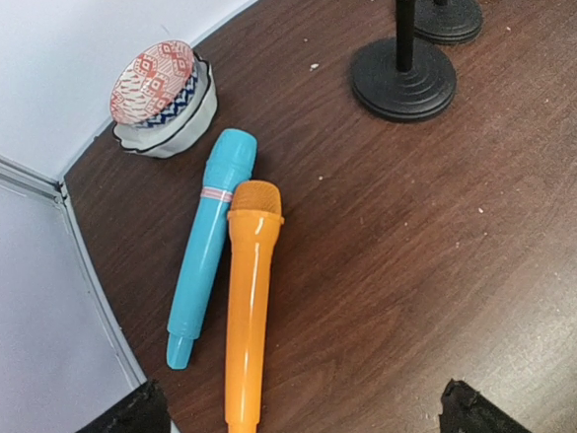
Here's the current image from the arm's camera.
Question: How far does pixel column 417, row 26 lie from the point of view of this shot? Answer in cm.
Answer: 31.9 centimeters

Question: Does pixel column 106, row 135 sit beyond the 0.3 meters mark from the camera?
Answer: yes

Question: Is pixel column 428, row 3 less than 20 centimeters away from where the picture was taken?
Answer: no

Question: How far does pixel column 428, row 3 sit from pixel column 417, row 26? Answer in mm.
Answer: 44 millimeters

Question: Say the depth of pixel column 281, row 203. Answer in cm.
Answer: 31.8 centimeters

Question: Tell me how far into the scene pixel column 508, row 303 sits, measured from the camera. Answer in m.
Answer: 0.234 meters

